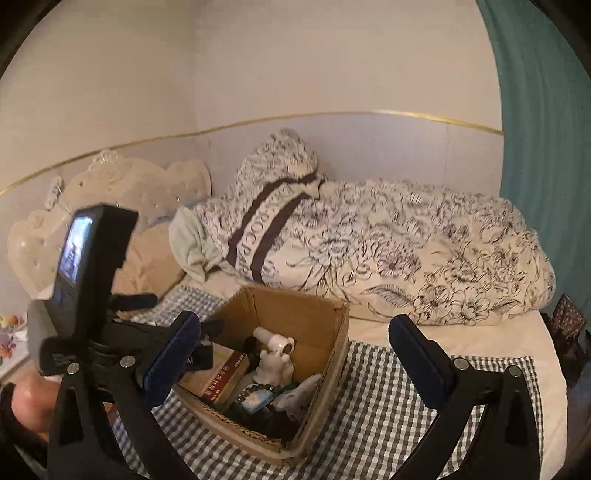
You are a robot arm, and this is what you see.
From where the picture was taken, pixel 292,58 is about 101.3 cm away.
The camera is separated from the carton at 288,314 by 45.4 cm.
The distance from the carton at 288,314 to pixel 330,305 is 9.9 cm.
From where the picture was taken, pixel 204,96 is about 139.3 cm away.
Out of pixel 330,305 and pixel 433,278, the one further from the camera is pixel 433,278.
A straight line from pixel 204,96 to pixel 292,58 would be 79.6 cm long.
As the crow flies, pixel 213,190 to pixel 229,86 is 83.9 cm.
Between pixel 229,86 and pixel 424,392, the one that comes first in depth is pixel 424,392.
